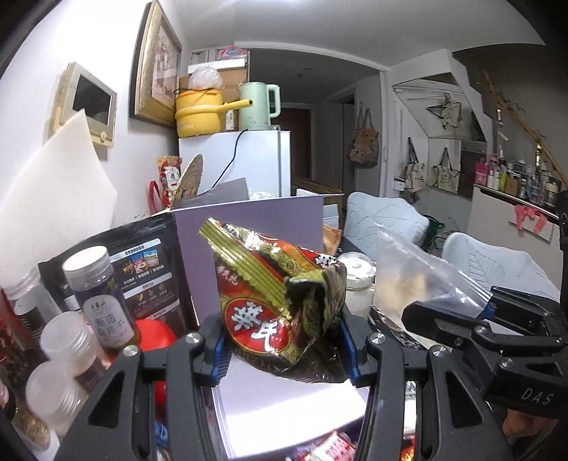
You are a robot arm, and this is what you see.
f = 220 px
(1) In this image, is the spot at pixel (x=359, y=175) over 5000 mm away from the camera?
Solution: No
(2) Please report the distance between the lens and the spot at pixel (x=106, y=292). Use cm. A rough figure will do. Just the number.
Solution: 16
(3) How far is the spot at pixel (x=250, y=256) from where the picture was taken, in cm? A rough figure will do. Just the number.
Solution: 9
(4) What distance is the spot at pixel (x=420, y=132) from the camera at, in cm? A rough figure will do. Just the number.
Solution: 171
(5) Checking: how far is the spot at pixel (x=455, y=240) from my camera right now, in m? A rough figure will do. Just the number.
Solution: 0.42
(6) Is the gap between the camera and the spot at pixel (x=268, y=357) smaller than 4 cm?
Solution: No
